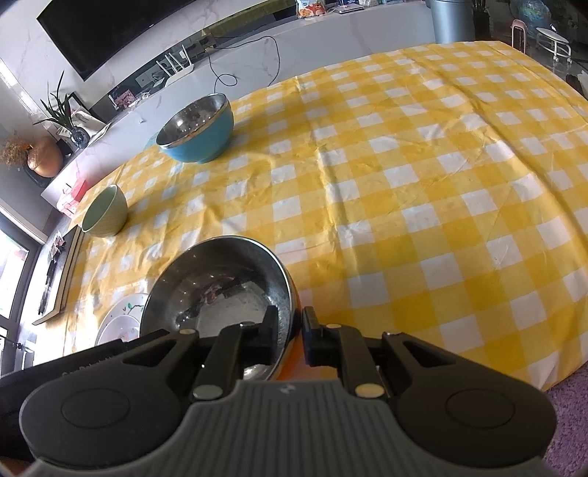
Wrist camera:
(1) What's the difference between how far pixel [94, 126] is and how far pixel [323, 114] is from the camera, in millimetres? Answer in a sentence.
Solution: It's 1045 millimeters farther away.
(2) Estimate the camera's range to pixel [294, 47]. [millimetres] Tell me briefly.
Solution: Estimated at 1141 millimeters.
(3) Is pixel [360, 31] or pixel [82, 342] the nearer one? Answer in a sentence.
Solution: Pixel [82, 342] is in front.
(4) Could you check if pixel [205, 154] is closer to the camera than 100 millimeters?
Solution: No
